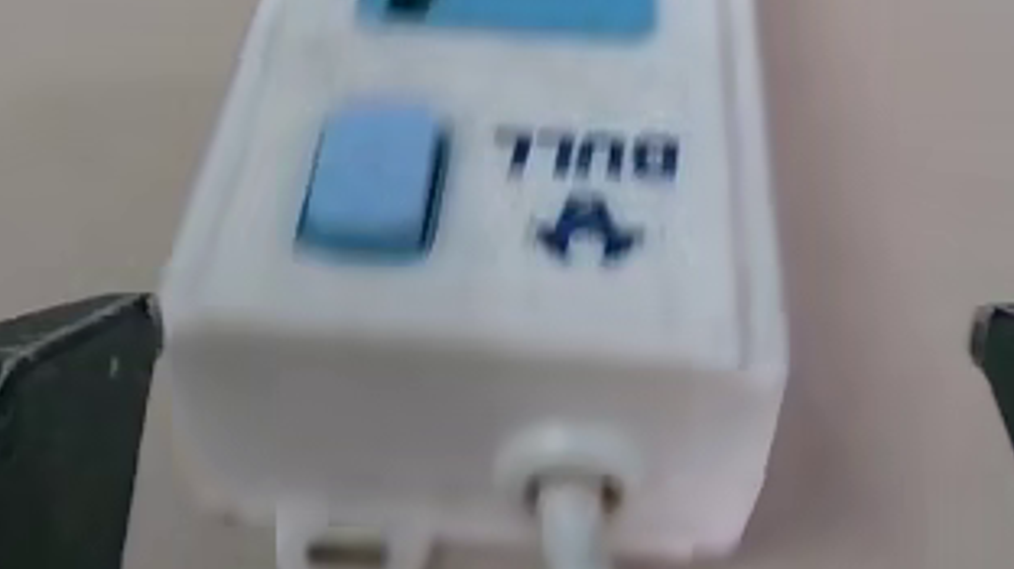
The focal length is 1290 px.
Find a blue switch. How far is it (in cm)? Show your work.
Position in the image: (368, 180)
Endpoints: (311, 171), (440, 189)
Apparent span = sqrt((440 - 311)**2 + (189 - 171)**2) = 130 px
Actual span ~ 1.3 cm
Distance = focal length * actual span / apparent span = 1290 * 1.3 / 130 = 12.9 cm
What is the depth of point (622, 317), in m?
0.12
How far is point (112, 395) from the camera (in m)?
0.09
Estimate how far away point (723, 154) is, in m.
0.14
